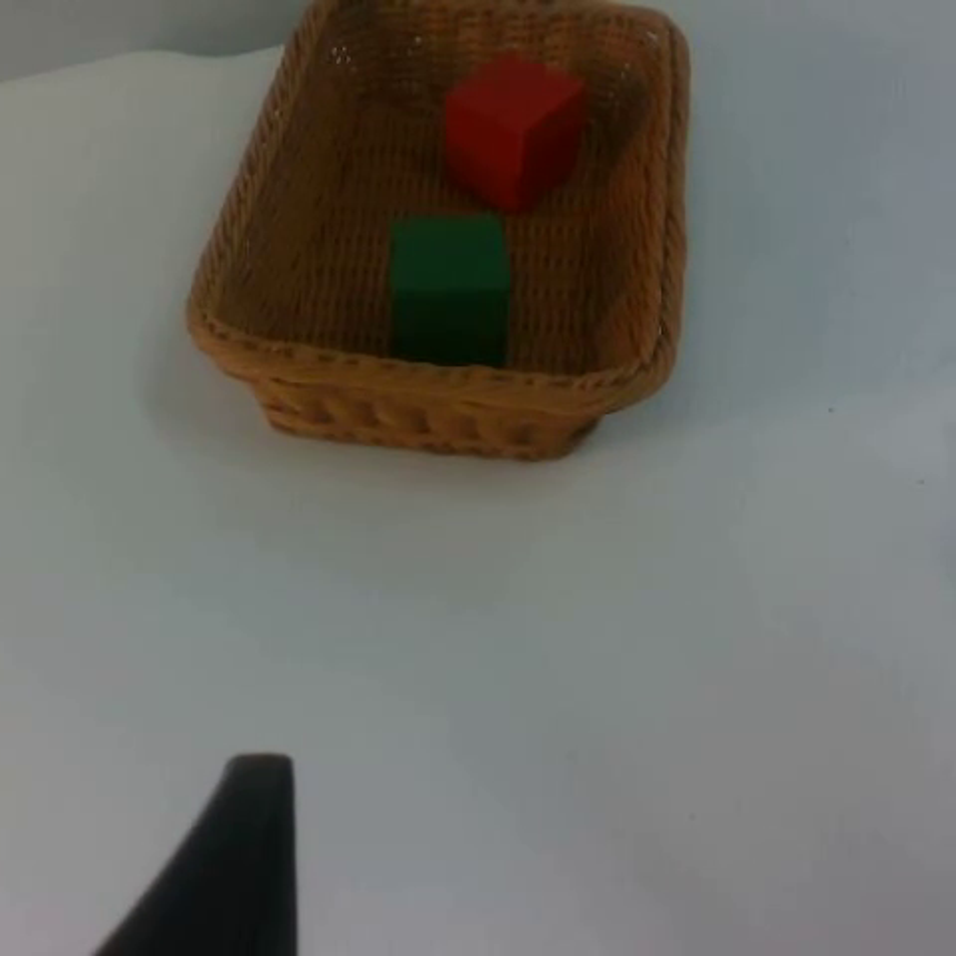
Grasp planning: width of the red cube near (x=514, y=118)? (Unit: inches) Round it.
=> Around 3 inches, I'd say.
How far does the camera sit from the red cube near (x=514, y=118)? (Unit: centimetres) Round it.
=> Roughly 58 centimetres from the viewpoint.
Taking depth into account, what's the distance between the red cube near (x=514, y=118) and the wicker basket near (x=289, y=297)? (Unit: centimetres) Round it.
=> About 14 centimetres, straight-line.
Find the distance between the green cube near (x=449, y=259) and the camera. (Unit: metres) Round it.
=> About 0.51 metres.
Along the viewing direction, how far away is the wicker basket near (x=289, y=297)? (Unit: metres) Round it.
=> 0.56 metres from the camera.
